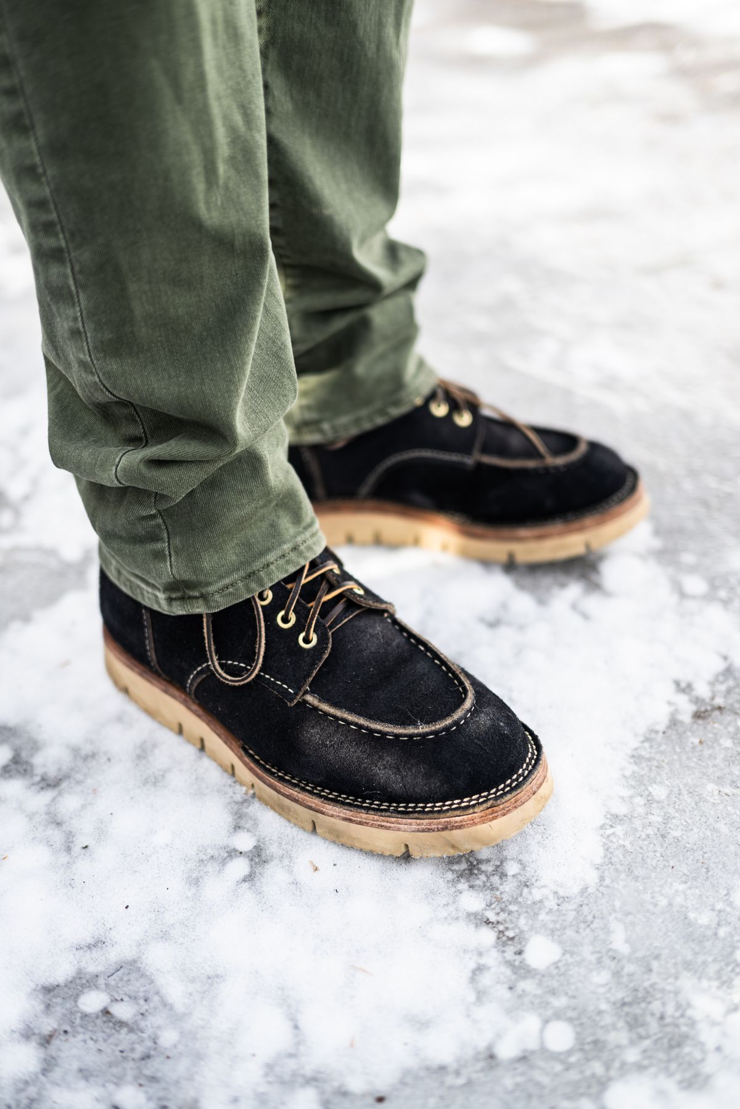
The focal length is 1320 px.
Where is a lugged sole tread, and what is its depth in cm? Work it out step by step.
Pixel: (477, 537)
Opposite edges: (320, 524), (630, 530)
Size in pixels = sqrt((630 - 320)**2 + (530 - 524)**2) = 310 px
Real size ~ 20.8 cm
Depth = focal length * real size / size in pixels = 1320 * 20.8 / 310 = 88.6 cm
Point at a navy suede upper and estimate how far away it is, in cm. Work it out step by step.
Pixel: (340, 702)
Opposite edges: (103, 612), (533, 772)
Size in pixels = sqrt((533 - 103)**2 + (772 - 612)**2) = 459 px
Real size ~ 24.3 cm
Depth = focal length * real size / size in pixels = 1320 * 24.3 / 459 = 69.9 cm
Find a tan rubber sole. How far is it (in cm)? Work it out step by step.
Pixel: (326, 811)
Opposite edges: (106, 668), (499, 841)
Size in pixels = sqrt((499 - 106)**2 + (841 - 668)**2) = 429 px
Real size ~ 22.6 cm
Depth = focal length * real size / size in pixels = 1320 * 22.6 / 429 = 69.5 cm
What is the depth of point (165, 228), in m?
0.585
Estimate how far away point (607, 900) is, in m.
0.665
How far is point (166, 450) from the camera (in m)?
0.630
